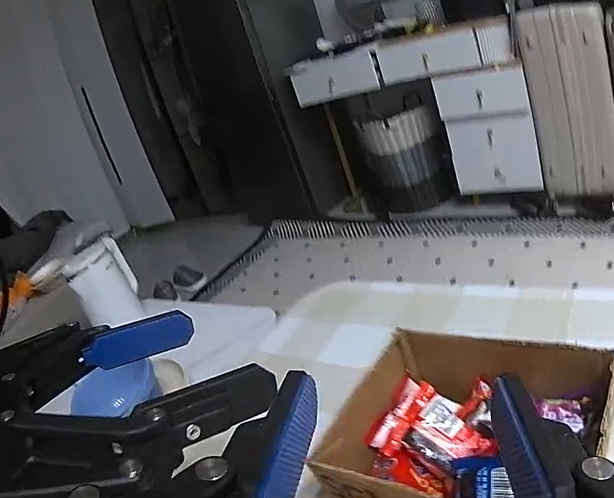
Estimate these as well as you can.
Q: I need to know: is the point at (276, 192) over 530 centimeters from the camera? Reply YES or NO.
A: NO
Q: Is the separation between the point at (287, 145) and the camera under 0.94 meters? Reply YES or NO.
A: NO
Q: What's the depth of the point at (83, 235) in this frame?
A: 1.714 meters
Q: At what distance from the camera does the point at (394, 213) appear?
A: 1.974 meters
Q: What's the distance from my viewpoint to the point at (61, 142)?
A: 3.014 meters
